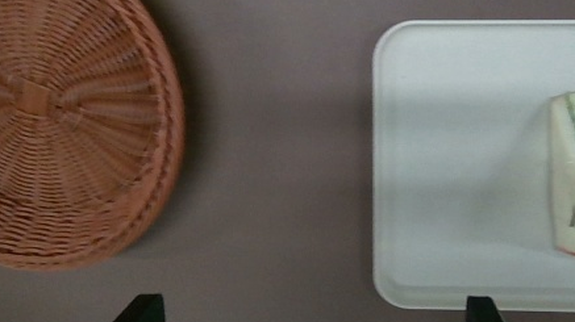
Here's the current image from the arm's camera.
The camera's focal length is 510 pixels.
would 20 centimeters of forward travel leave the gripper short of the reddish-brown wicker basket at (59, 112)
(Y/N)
Y.
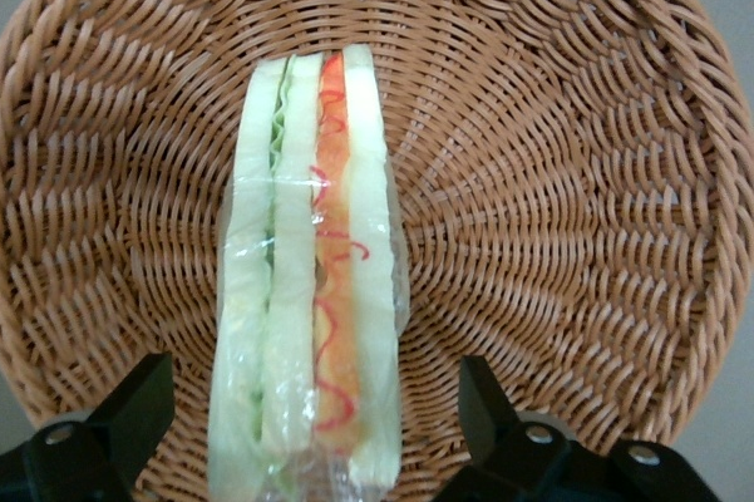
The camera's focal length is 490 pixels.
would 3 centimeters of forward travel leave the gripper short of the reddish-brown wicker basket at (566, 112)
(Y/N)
Y.
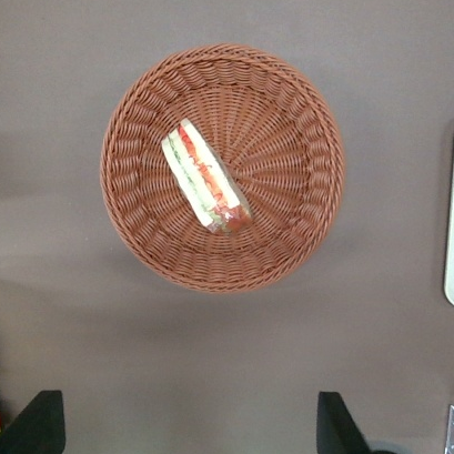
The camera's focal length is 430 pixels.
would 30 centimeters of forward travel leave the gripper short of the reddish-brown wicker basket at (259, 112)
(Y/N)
Y.
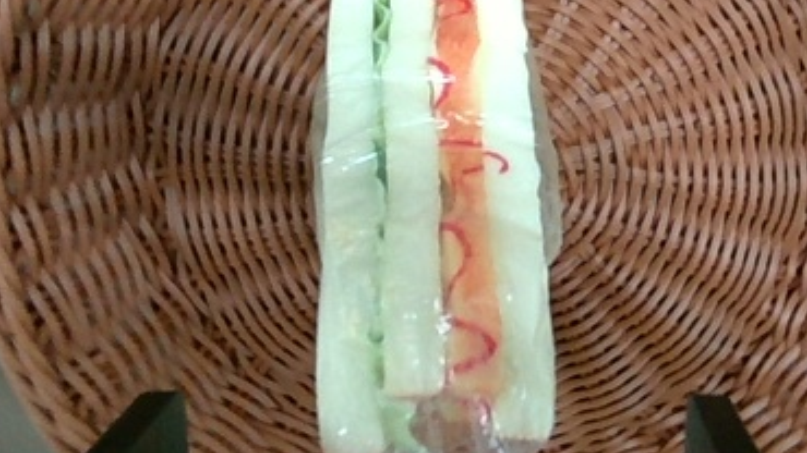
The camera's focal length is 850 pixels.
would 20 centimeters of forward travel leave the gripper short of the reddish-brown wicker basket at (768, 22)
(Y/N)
N.
